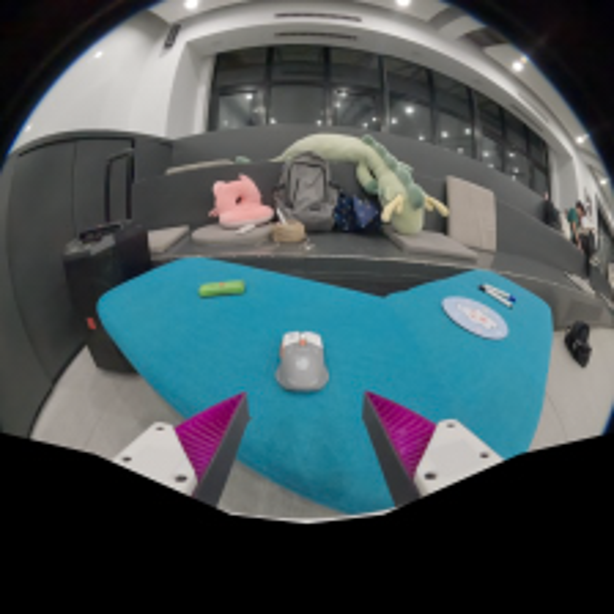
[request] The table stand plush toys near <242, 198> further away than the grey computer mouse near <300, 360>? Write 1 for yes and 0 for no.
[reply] 1
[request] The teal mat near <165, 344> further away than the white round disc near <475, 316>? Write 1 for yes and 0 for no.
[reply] 0
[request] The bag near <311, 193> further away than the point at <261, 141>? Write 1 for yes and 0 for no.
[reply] 0
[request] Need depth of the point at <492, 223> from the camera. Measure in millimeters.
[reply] 1240 mm
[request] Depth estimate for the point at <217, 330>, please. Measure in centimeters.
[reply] 42.6 cm
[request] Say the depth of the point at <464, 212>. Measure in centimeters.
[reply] 123.4 cm
